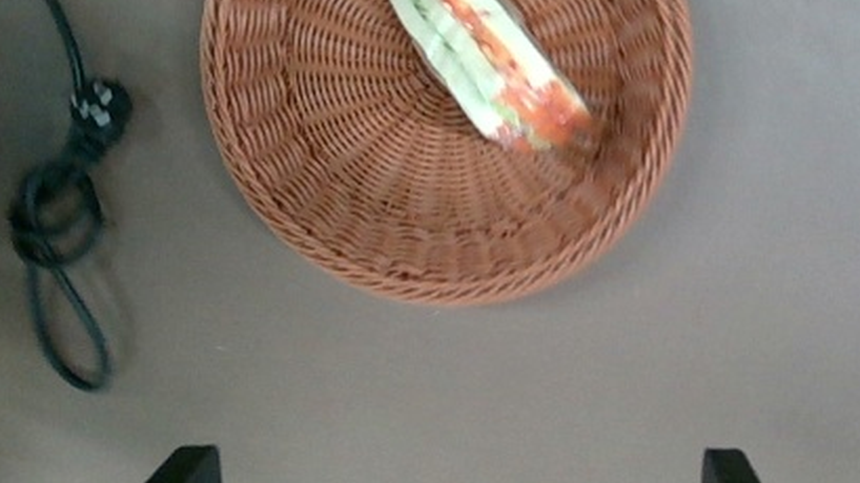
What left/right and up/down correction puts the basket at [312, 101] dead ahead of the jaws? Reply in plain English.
You'd go 12.8cm to the left and 5.2cm up.
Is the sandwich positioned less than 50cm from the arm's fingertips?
yes
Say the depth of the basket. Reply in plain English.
About 53.3cm from the camera.
